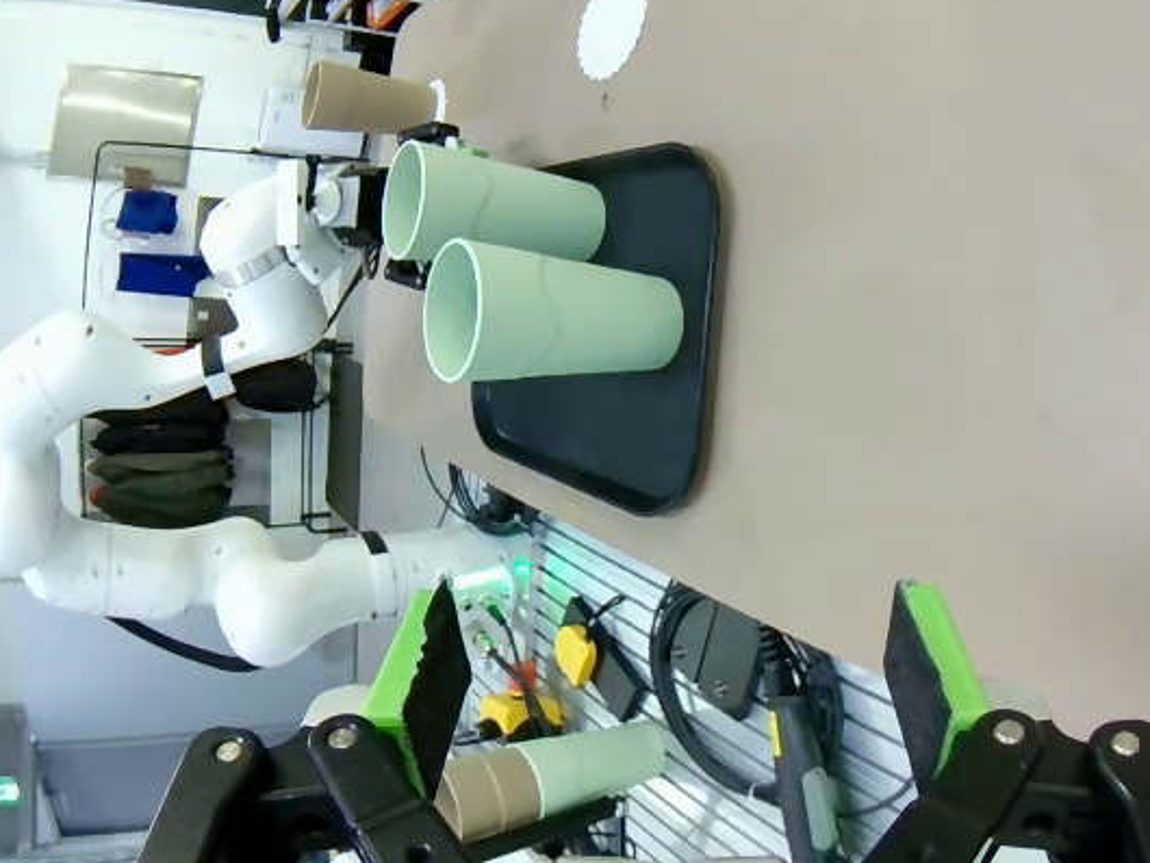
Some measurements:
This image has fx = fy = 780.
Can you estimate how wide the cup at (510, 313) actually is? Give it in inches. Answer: 2.8
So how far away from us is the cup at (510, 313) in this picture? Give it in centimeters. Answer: 44.2
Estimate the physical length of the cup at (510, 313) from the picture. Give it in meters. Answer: 0.173
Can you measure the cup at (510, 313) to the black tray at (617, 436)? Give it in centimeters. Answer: 18.4
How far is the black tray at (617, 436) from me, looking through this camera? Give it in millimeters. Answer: 598
